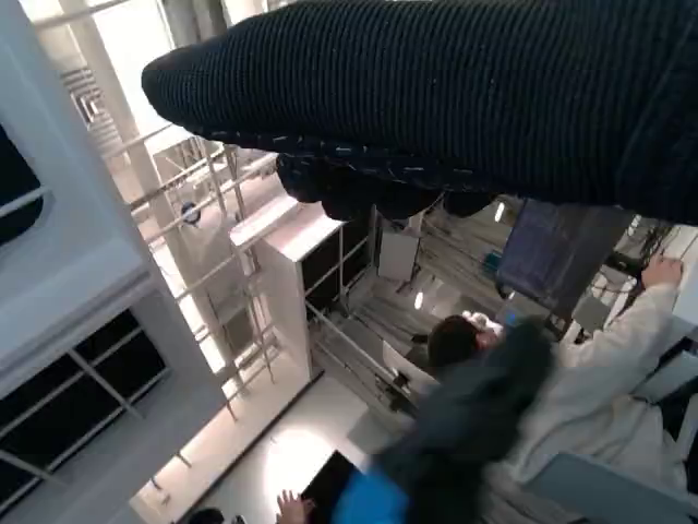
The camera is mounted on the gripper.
Question: Which is closest to the camera between the surface at (606, 374) and the surface at (421, 51)?
(a) the surface at (606, 374)
(b) the surface at (421, 51)
Answer: (b)

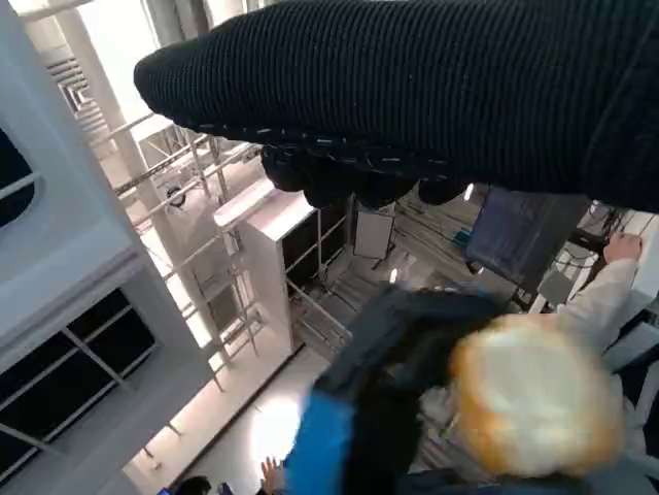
Question: Which is closest to the camera between the surface at (504, 87) and the surface at (403, 361)?
(a) the surface at (403, 361)
(b) the surface at (504, 87)
Answer: (b)

